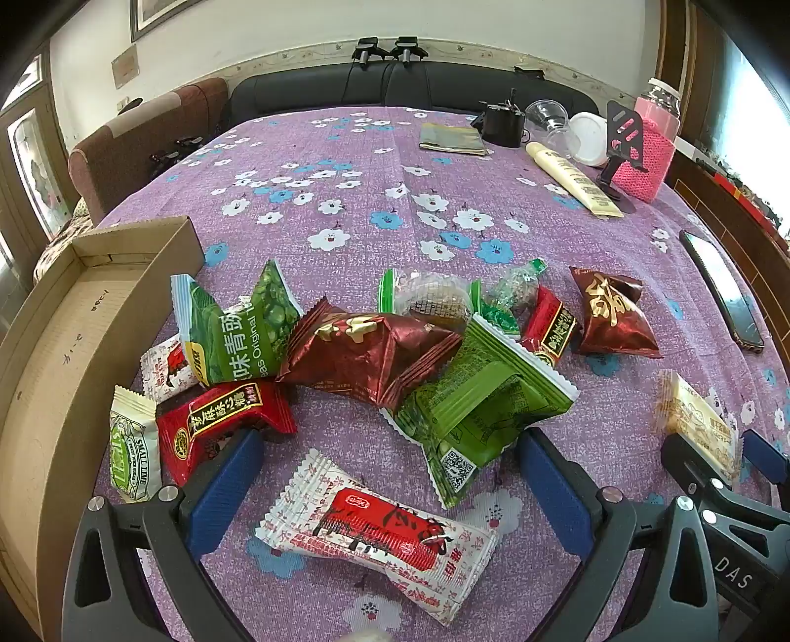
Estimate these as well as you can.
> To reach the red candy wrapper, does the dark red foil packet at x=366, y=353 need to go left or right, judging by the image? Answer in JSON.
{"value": "left"}
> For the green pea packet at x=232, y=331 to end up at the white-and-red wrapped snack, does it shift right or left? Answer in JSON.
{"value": "right"}
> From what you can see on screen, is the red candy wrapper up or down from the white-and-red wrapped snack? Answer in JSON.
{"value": "up"}
